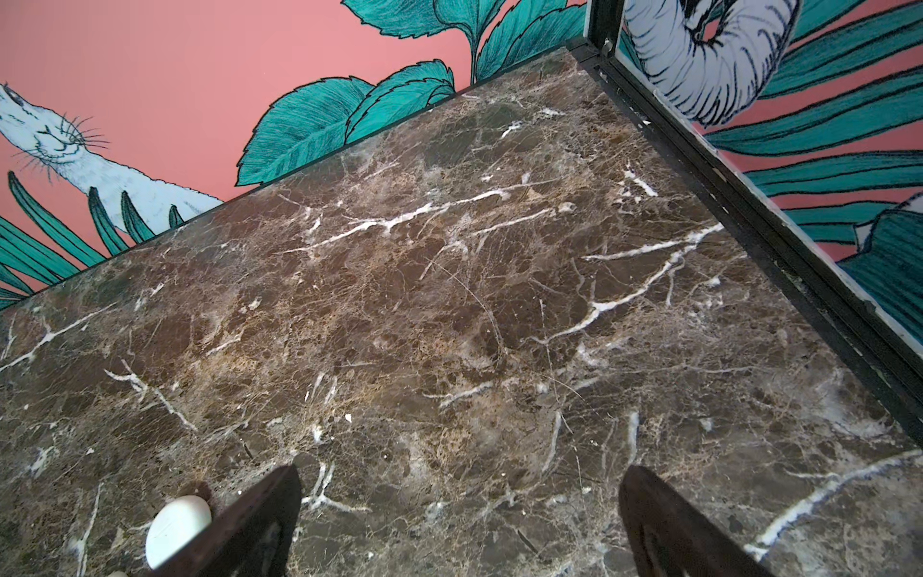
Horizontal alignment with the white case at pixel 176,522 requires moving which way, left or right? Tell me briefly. Pretty sure it's left.
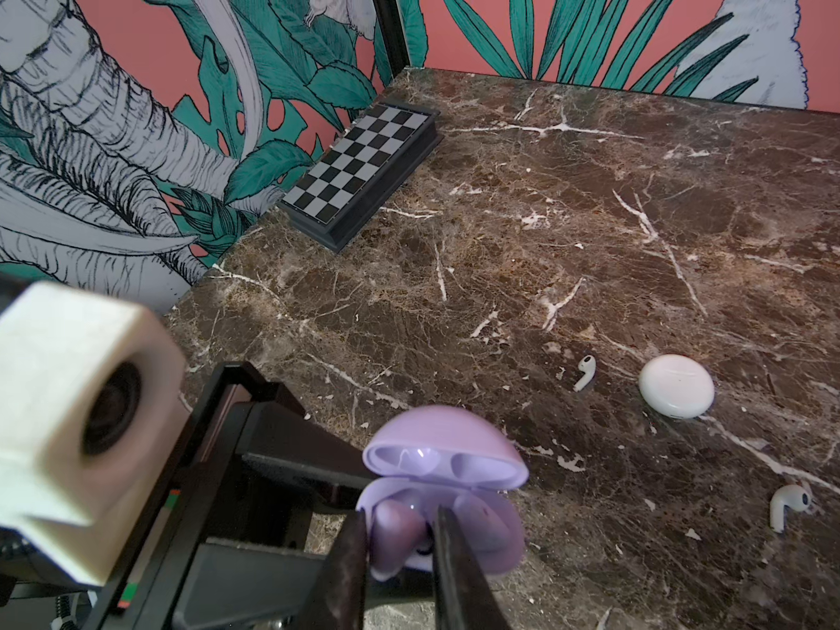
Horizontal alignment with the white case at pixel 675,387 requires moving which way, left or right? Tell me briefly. Pretty sure it's right.
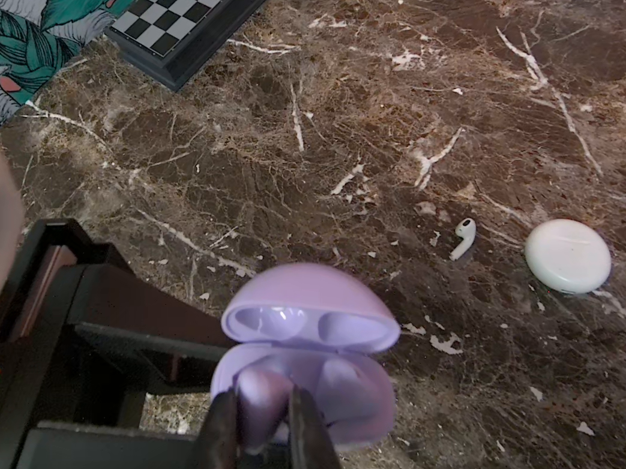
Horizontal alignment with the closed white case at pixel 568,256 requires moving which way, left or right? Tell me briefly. Pretty sure it's right.
